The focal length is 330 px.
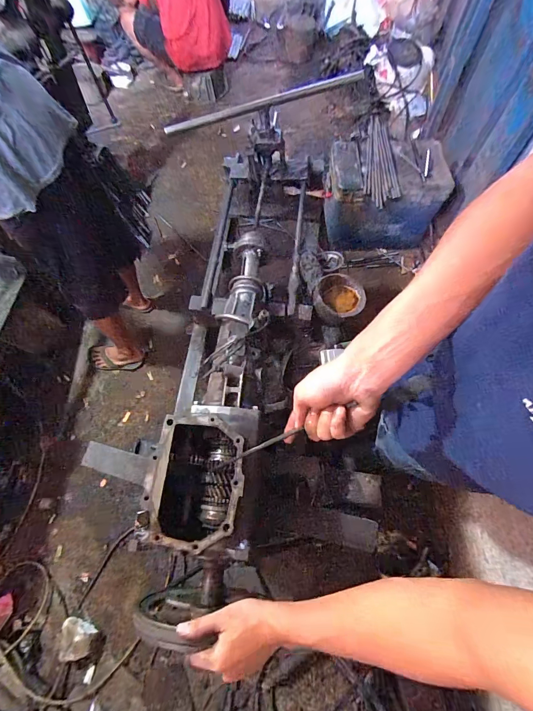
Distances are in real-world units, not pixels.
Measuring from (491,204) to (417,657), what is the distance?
430mm

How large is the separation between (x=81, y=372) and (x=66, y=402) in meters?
0.140

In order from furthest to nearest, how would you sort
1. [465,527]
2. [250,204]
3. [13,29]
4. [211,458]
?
[13,29], [465,527], [250,204], [211,458]

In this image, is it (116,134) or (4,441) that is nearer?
(4,441)

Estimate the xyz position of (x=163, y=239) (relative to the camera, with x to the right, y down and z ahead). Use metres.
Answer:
(-0.541, -0.605, 1.726)

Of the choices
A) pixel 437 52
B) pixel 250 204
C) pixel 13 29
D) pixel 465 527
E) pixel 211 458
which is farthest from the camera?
pixel 437 52

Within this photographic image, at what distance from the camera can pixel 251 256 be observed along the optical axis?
2.538 ft

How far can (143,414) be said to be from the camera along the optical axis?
1.411m

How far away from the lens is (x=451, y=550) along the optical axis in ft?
3.674

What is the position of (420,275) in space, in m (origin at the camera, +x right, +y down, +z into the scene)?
(0.154, -0.080, 0.330)

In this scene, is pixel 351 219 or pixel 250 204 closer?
pixel 250 204

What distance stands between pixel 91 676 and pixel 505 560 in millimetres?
1310

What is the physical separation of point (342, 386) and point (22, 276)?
1520mm

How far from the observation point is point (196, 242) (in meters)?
1.739

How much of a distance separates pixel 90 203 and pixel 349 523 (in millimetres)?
1756

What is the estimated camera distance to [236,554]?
1.616 ft

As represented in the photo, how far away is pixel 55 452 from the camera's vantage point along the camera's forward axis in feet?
4.400

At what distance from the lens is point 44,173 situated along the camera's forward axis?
802 mm

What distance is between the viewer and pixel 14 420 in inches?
51.80

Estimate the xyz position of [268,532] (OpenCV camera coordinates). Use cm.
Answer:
(0.8, 65.4, 121.8)

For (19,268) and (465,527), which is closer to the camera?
(465,527)

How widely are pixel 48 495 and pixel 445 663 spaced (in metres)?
1.430

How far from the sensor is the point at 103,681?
3.448 feet
